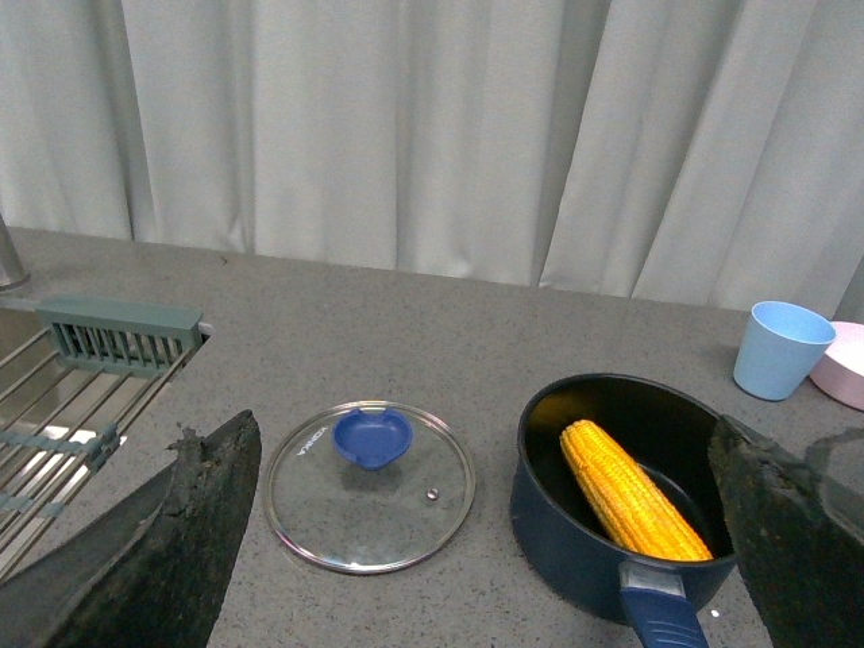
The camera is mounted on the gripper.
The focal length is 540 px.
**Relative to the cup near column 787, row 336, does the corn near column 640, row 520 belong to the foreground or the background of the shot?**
the foreground

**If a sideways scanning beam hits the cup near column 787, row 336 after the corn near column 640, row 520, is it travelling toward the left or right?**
right

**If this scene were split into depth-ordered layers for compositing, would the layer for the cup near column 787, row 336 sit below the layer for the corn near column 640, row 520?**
yes

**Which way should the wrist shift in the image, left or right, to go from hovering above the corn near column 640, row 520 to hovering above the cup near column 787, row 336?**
right

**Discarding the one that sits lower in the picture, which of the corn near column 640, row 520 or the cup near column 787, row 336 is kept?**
the cup

